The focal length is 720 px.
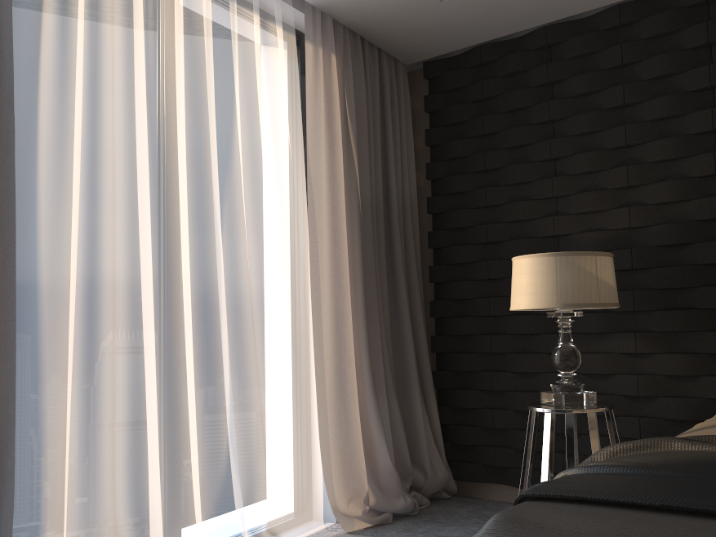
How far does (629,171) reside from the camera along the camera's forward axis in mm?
3324

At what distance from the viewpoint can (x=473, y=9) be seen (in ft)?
11.5

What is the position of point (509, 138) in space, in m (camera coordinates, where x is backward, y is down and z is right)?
(-3.77, -0.69, 0.81)

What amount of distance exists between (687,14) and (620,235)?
3.47 ft

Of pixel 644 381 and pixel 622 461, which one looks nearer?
pixel 622 461

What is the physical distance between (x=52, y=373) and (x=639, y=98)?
2.73 m

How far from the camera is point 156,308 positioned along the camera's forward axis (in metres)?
2.67

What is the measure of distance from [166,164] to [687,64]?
233cm

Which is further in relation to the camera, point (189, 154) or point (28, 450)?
point (189, 154)

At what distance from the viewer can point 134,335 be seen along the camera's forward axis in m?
2.51

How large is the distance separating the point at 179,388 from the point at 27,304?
0.63 meters

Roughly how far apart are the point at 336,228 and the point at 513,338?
1101mm

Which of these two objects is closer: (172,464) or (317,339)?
(172,464)

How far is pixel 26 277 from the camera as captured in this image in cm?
223

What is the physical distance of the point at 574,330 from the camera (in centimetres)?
350

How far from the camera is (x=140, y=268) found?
2.53m

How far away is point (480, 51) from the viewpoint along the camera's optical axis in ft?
12.9

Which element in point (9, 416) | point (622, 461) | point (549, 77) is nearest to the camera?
point (622, 461)

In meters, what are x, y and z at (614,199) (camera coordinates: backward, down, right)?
(-3.39, -0.34, 1.24)

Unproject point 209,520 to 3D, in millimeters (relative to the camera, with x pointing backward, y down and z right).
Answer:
(-2810, 965, -566)

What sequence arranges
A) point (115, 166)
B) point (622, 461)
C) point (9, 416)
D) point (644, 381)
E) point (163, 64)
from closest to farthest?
1. point (622, 461)
2. point (9, 416)
3. point (115, 166)
4. point (163, 64)
5. point (644, 381)

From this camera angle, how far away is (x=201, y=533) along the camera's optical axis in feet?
8.78

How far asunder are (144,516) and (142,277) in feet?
2.64
